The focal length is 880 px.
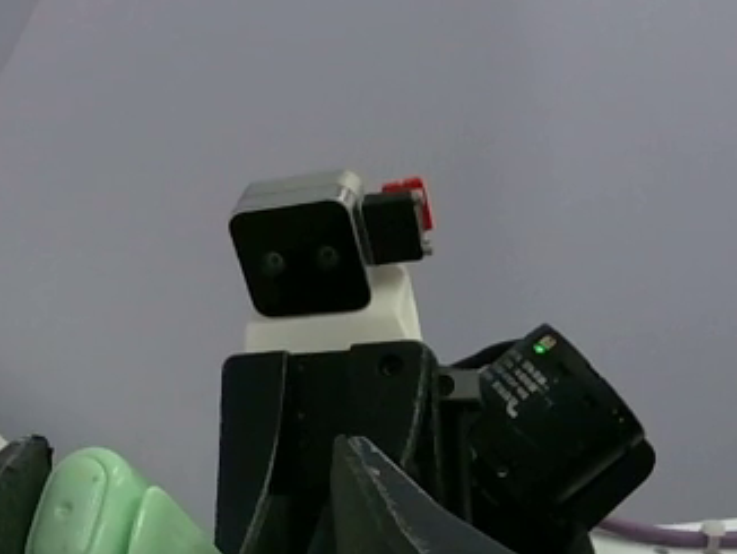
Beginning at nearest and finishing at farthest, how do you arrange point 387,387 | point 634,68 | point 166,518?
point 166,518
point 387,387
point 634,68

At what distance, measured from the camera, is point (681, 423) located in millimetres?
774

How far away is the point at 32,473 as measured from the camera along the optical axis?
0.128m

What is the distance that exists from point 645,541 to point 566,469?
114 millimetres

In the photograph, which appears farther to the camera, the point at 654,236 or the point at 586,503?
the point at 654,236

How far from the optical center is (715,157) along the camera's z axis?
762mm

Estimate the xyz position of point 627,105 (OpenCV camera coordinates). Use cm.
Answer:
(21.3, -14.3, 77.3)

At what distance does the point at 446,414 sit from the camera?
26.8 cm

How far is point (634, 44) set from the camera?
770mm

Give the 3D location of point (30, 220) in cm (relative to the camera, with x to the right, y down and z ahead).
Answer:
(-34.7, -5.9, 87.3)

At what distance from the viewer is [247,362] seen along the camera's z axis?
0.865 ft

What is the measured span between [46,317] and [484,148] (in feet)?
1.519

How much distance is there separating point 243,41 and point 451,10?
0.632 ft

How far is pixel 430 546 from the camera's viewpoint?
9.8cm

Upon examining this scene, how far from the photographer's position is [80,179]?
862 millimetres

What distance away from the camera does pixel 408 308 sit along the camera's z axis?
0.943 feet

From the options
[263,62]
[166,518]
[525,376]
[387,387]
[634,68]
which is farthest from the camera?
[263,62]

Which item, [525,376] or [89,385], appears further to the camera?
[89,385]

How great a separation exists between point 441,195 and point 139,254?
299 mm

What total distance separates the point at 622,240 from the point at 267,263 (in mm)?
555

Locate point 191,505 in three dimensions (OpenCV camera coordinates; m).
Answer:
(-0.175, 0.226, 0.851)

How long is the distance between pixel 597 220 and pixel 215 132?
0.355 metres

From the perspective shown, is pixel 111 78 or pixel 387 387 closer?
pixel 387 387
